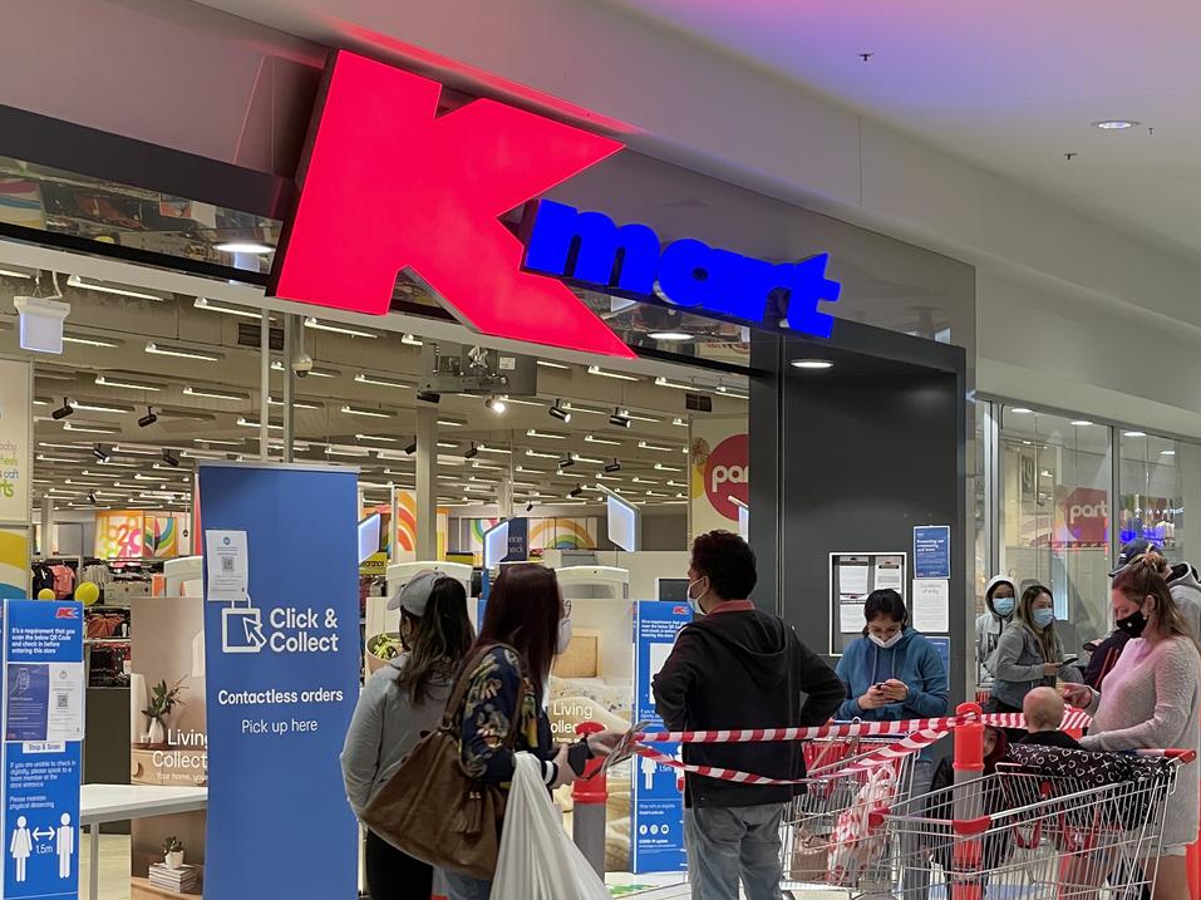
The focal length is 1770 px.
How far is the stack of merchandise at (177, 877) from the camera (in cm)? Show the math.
Endpoints: (148, 874), (201, 880)
Actual size ≈ 23.9 cm
Size in the image = √((201 - 148)² + (880 - 874)²) = 53 px
Depth = focal length · actual size / size in the image = 1770 · 23.9 / 53 = 798.2 cm
